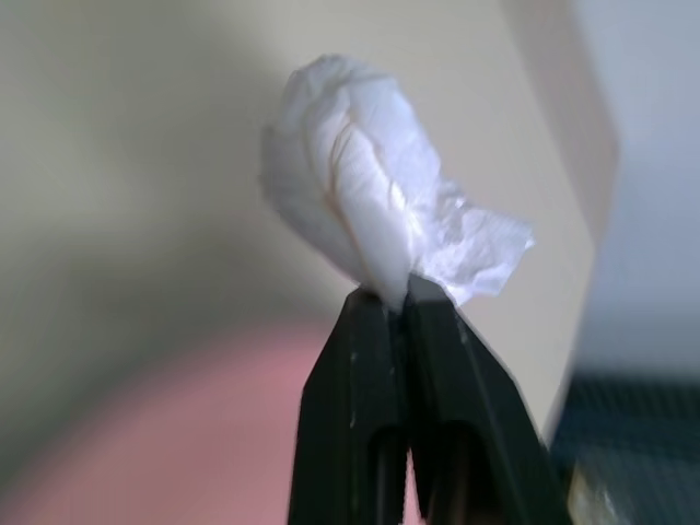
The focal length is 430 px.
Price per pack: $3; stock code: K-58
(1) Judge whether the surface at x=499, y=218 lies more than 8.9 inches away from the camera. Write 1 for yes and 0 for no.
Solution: 0
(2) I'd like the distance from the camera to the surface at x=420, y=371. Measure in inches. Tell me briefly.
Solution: It's 2.6 inches away.
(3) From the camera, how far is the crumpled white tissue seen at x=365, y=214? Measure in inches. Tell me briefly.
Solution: Close to 3.1 inches.
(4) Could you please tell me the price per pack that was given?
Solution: $3
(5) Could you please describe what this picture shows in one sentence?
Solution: A black gripper holds a crumpled piece of white, tissue-like material, with a blurry background behind it.
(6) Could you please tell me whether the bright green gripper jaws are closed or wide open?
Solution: Closed, but they're black, not green.
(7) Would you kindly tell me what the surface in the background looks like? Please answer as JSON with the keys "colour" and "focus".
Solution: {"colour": "beige", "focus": "blurry"}
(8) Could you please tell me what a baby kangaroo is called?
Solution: A joey
